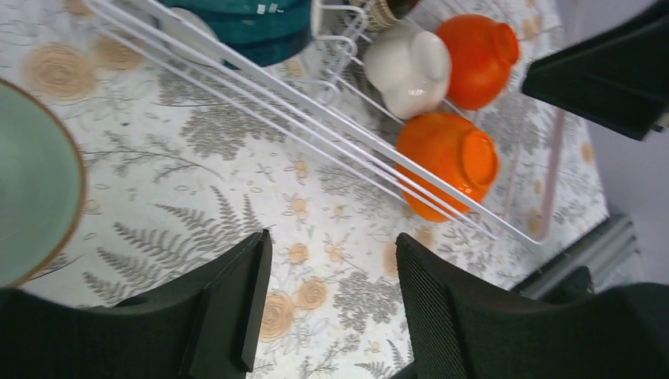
> If someone accidentally deleted half the image and the part of the pale green bowl @ column 42, row 181 survived, which half went, left or right?
right
> Were the pale green bowl @ column 42, row 181 exchanged with an item placed at the very middle of the picture, in which direction, left or right, would the pale green bowl @ column 42, row 181 be carried?
right
